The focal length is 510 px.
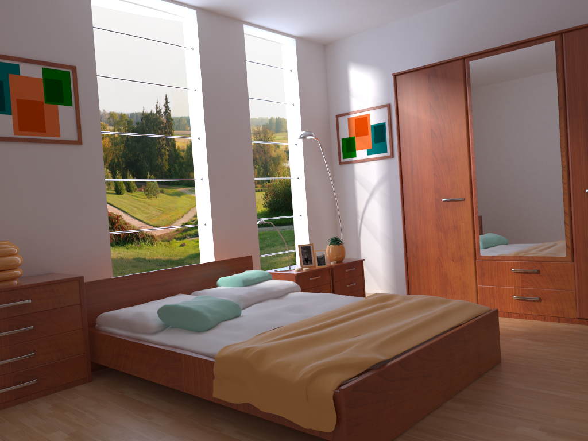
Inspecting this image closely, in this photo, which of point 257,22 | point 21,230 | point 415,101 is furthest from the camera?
point 257,22

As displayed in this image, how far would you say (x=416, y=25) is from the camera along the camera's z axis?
4.62 m

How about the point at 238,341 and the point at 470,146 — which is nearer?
the point at 238,341

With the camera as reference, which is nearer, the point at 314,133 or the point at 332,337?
the point at 332,337

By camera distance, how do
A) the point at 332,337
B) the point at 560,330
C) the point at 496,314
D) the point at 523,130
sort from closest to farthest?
the point at 332,337
the point at 496,314
the point at 560,330
the point at 523,130

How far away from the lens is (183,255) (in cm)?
627

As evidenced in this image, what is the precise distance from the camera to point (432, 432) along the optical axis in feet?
6.67

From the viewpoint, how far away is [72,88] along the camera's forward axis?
11.0 ft

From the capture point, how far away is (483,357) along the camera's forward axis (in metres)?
2.64

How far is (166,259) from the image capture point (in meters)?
6.15

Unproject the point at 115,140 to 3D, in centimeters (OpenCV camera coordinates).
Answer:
(-203, -91, 578)

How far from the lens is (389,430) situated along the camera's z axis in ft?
6.46

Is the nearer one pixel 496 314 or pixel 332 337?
pixel 332 337

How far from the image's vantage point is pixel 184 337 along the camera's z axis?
2584mm

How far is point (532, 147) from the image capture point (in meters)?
3.59

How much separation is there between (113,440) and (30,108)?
6.84 feet

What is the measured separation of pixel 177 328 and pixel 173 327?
1.8 inches

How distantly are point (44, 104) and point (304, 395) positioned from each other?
8.21ft

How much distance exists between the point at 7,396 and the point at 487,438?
2329 millimetres

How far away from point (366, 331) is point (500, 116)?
217 cm

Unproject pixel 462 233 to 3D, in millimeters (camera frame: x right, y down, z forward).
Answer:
(1316, 101, 3978)

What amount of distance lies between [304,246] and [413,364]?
2.14 metres

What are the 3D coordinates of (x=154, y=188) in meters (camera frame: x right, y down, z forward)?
(-1.66, -0.39, 6.07)
